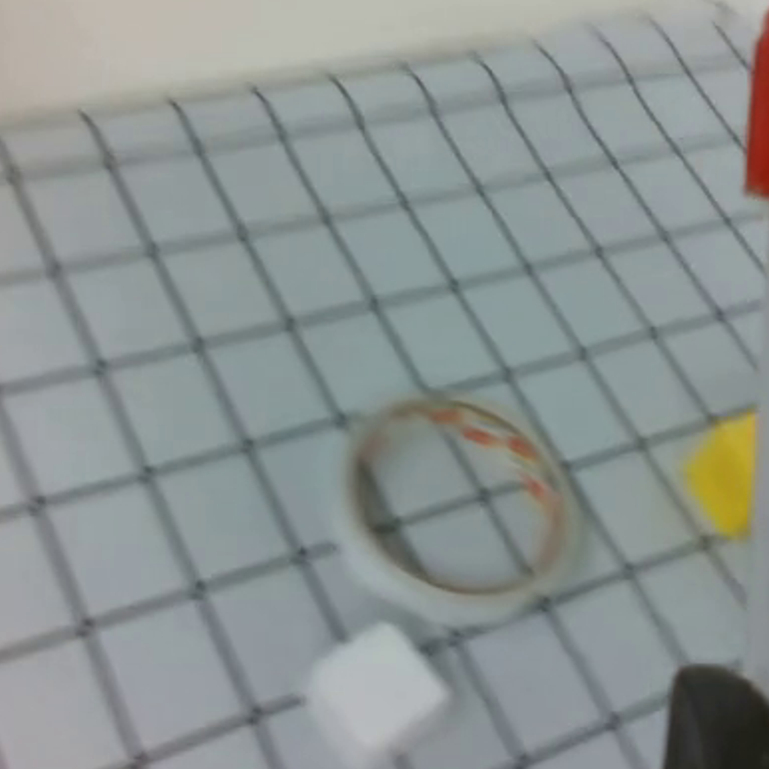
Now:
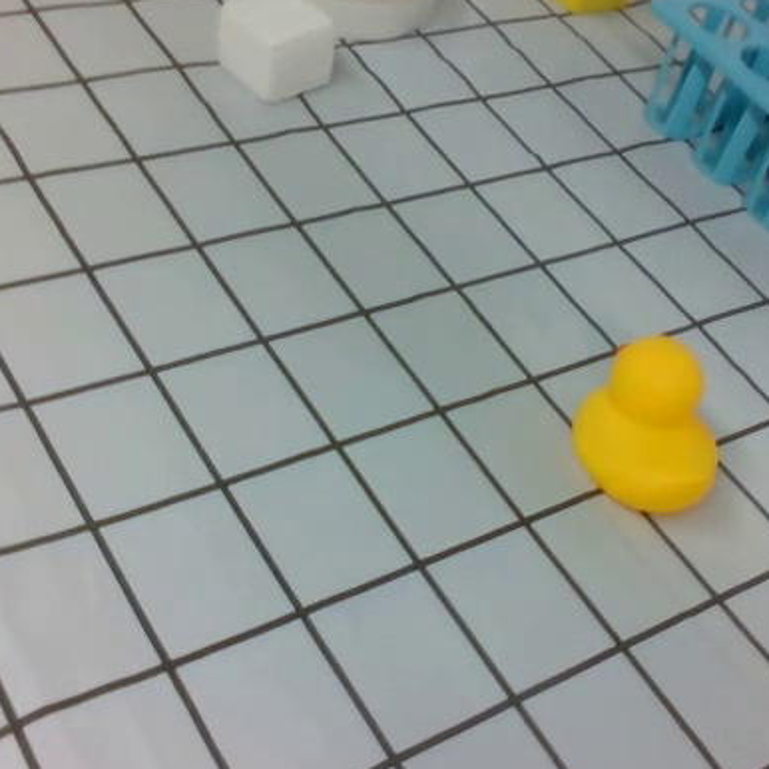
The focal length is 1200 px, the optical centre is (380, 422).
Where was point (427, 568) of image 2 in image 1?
out of view
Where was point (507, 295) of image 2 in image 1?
out of view
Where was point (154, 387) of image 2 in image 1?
out of view
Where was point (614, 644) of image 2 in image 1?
out of view
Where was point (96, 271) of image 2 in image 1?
out of view
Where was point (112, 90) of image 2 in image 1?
out of view
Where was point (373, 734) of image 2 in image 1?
out of view
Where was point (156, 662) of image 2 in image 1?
out of view
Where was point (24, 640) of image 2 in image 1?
out of view
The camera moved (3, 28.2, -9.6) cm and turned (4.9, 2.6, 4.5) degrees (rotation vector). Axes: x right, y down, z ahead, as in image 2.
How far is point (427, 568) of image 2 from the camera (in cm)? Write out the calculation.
Match in image 1: out of view, so can't triangulate
Estimated depth ≈ 35.6 cm
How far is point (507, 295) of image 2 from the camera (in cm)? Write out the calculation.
Match in image 1: out of view, so can't triangulate
Estimated depth ≈ 44.5 cm
